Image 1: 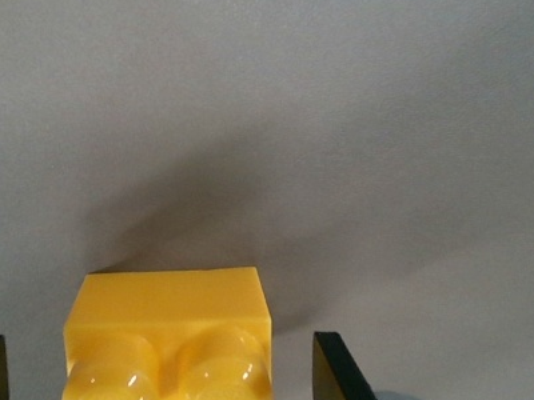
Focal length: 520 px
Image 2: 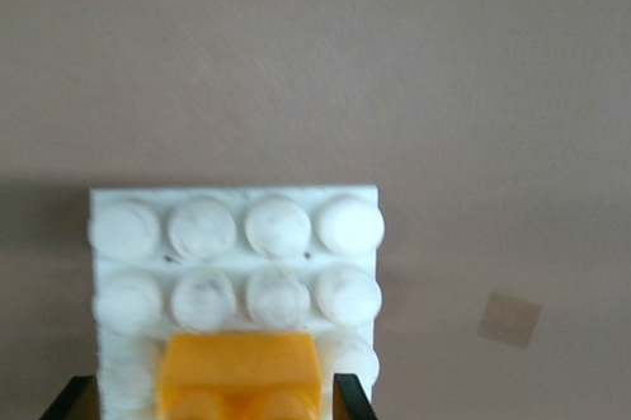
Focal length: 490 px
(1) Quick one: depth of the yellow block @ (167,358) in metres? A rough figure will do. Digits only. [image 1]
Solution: 0.15
